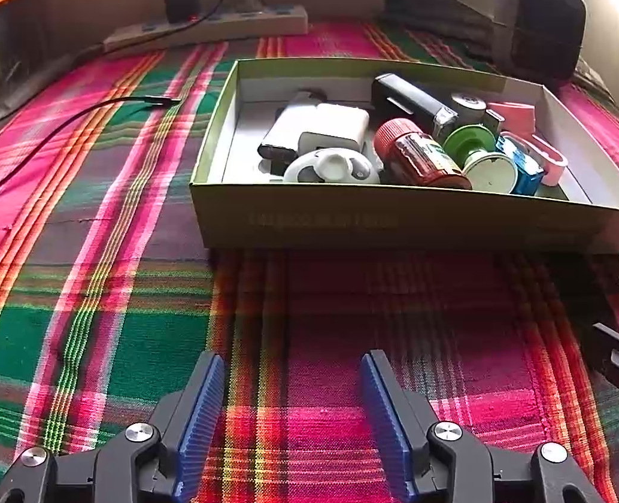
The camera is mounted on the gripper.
**Question:** I'm wondering how far the power strip at 219,24 is from the green spool at 470,141. Give it in meters.
**Answer:** 0.338

**Question:** Is the red-capped bottle at 419,156 nearer than 0.25 metres to the camera or not? Yes or no?
**Answer:** Yes.

**Question:** Depth of the point at 398,430 from the viewer, in meters?
**Answer:** 0.078

**Question:** How far does the camera sit from the white adapter at 321,129, in meters?
**Answer:** 0.186

**Question:** Using depth, how far is the white panda toy at 333,166 from the shallow green cardboard box at 410,219, in meters?
**Answer:** 0.042

**Question:** How far is the power strip at 219,24 from where the picture was taken, in meters?
**Answer:** 0.366

**Question:** Depth to the shallow green cardboard box at 410,219, please. Give it in meters.
**Answer:** 0.145

**Question:** Estimate depth: the point at 194,300. Give it in meters.
**Answer:** 0.143

